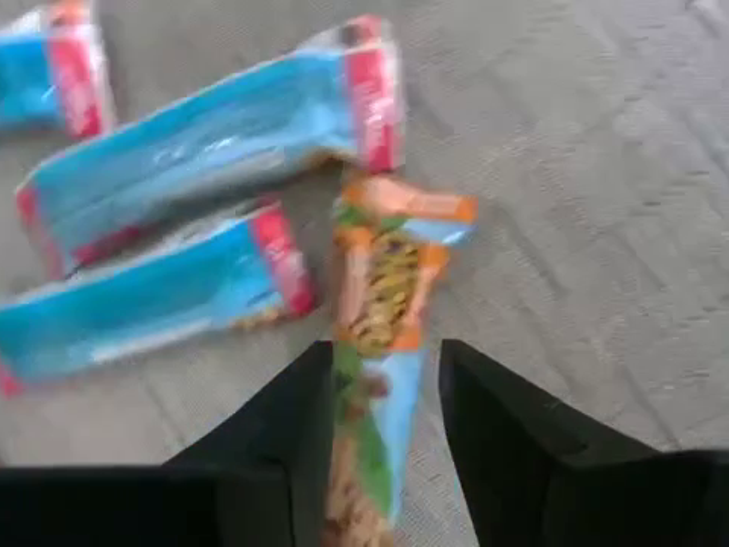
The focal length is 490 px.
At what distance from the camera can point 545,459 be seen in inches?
2.42

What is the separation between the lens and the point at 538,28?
13.3 cm

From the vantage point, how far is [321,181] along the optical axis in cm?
15.0

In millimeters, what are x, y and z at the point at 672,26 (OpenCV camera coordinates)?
(77, -62, 127)

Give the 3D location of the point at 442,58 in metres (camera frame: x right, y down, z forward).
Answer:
(0.022, -0.060, 0.140)

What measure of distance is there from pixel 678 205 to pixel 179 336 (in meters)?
0.151

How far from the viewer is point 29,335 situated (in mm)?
168

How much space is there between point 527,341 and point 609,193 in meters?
0.045

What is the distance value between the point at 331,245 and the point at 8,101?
12.5cm

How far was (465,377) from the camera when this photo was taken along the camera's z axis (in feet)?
0.284

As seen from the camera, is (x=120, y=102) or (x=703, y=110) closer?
(x=703, y=110)

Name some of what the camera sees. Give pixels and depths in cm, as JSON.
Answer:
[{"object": "orange-ended bar", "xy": [381, 310], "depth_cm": 13.3}]

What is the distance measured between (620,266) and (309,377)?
0.094 metres

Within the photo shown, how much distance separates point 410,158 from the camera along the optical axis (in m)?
0.143

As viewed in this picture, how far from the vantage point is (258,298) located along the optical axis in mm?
153

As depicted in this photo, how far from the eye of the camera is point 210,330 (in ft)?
0.530

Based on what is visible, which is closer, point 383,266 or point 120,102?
point 383,266
